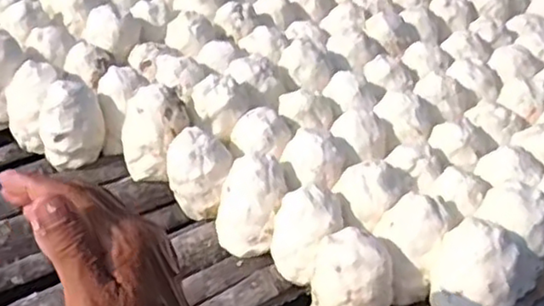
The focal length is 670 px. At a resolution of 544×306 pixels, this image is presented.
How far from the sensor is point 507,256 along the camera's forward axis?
630mm

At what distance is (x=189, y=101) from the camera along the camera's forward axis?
33.42 inches

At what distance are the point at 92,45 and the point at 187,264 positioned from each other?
351mm

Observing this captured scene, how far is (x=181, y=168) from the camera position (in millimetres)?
777

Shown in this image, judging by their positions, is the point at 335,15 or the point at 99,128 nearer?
the point at 99,128

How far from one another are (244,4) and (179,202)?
1.174ft

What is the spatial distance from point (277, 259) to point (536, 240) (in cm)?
26.8

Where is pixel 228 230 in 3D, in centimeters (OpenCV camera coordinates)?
(-5.0, 8.9, 76.2)

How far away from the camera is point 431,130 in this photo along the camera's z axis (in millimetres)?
851

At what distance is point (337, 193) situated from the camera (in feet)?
2.416

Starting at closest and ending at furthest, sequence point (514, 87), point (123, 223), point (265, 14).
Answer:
point (123, 223), point (514, 87), point (265, 14)

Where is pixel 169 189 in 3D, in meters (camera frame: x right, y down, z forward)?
(-0.126, 0.045, 0.822)

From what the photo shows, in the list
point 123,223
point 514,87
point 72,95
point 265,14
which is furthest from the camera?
point 265,14

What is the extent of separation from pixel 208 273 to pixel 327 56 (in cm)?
35.7

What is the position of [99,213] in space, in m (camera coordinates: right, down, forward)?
(-0.093, 0.033, 0.360)

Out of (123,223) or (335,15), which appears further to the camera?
(335,15)

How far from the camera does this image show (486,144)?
0.822m

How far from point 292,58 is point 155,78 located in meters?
0.185

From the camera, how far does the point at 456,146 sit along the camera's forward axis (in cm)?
79.4

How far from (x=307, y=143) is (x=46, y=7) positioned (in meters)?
0.489

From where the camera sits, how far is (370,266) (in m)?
0.645

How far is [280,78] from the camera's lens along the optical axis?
901 millimetres

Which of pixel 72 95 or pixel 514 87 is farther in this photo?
pixel 514 87
